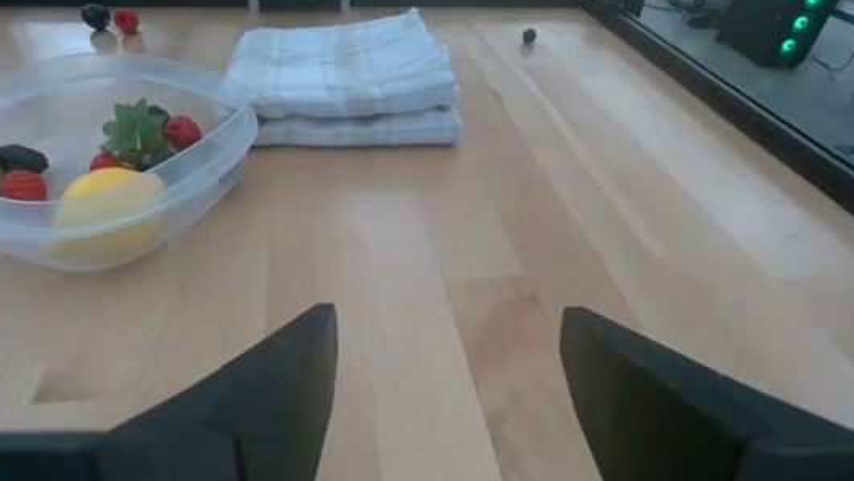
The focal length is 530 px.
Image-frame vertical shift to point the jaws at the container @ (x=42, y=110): Up
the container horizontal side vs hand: Left
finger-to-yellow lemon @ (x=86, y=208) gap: 20 cm
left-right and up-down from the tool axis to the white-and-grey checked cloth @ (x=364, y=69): 4 cm left and 5 cm up
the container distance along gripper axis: 26 cm
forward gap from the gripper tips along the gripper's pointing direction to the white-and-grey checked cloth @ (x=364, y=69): 31 cm
